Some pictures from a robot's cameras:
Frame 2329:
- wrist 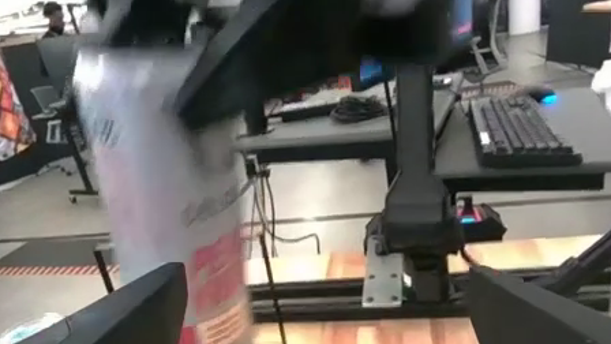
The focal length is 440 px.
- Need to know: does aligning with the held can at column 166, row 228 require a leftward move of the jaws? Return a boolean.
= True
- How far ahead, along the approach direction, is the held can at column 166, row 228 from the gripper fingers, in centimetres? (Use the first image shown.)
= 6
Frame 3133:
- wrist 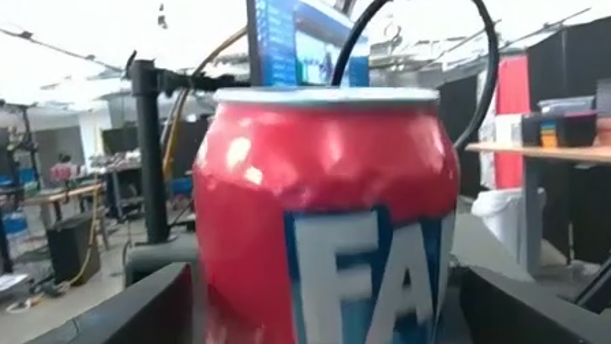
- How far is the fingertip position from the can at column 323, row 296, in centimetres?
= 3
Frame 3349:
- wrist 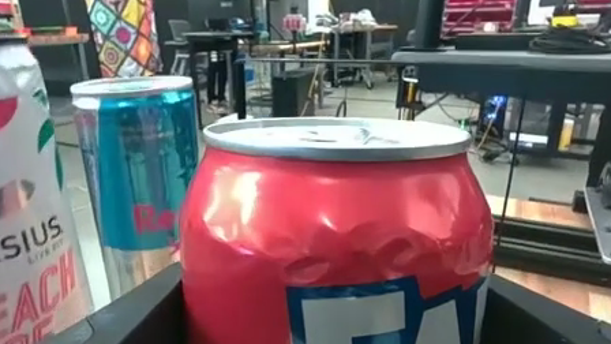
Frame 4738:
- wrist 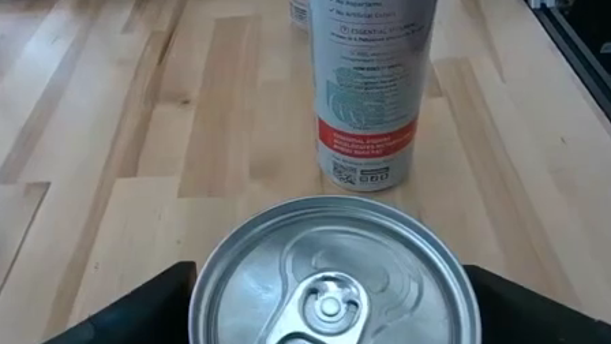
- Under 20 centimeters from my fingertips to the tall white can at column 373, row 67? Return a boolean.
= True
